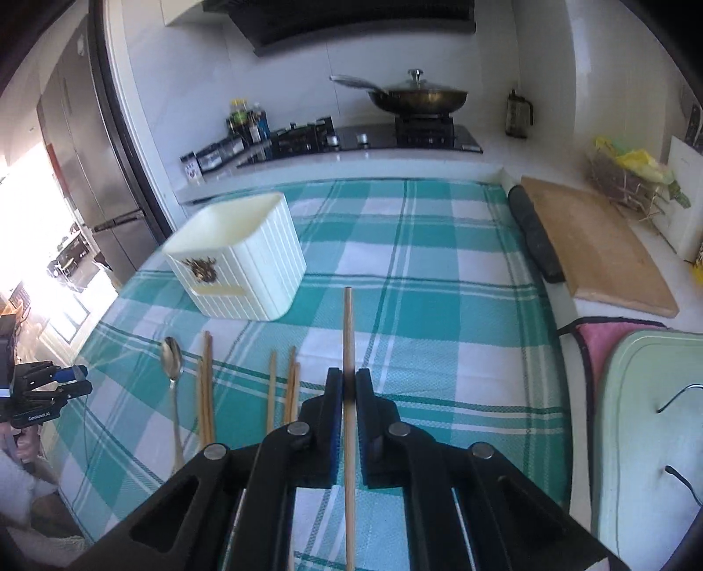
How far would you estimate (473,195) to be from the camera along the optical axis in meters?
0.502

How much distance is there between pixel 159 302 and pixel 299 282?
0.295 meters

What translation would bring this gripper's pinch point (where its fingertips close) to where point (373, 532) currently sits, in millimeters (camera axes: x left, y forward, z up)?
(-21, 36, -155)

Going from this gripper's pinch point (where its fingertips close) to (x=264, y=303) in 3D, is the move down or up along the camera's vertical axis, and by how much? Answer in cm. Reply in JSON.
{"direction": "up", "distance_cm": 3.6}

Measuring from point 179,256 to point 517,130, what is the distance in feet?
3.659

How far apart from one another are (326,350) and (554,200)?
16.93 inches

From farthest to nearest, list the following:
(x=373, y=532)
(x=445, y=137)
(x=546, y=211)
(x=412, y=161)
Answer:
1. (x=445, y=137)
2. (x=412, y=161)
3. (x=546, y=211)
4. (x=373, y=532)

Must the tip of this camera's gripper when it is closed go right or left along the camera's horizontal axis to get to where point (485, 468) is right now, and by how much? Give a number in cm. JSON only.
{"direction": "right", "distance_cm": 3.3}

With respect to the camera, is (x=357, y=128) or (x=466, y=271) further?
(x=357, y=128)

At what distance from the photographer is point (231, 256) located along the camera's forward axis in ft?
0.884

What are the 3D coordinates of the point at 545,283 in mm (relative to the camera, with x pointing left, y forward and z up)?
(-265, 291, 28)

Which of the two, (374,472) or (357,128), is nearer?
(374,472)

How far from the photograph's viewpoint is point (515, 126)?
70.1 centimetres

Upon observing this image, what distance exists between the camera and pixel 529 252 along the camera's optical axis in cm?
32.3

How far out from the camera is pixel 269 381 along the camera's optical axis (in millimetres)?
287

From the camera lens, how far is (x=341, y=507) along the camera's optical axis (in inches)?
7.33

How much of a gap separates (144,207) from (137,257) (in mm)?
436

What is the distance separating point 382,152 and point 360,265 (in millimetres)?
405

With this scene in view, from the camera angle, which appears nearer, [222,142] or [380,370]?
[380,370]

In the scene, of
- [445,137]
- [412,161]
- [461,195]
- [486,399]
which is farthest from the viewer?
[445,137]

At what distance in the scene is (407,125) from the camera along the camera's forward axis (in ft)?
2.223

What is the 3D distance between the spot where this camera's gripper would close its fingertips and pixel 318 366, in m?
0.171

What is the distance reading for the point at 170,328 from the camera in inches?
14.71

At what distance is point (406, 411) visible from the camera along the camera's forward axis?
0.241 m

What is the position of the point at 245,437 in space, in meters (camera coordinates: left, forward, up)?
(0.105, 0.242, -0.140)

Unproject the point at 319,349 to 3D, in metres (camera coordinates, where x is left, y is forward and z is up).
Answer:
(0.032, 0.308, -0.053)

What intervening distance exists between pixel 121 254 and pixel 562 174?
6.243ft
